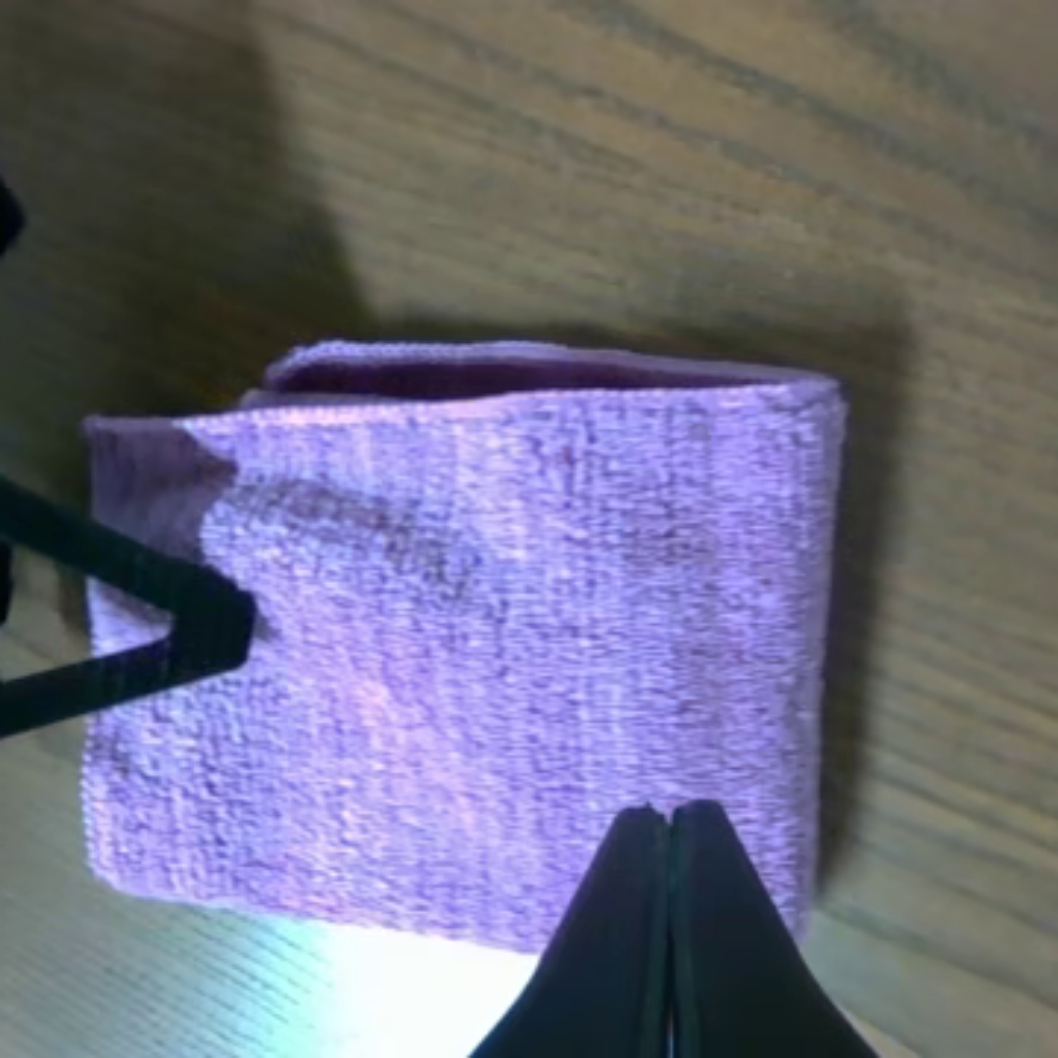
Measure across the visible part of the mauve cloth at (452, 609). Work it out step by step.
Real size ≈ 13.0 cm
Edge pixels: (432, 933), (469, 349)
Size in pixels = sqrt((469 - 432)^2 + (933 - 349)^2) = 585 px
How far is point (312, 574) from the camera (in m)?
0.202
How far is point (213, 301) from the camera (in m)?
0.236
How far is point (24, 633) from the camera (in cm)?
25.6
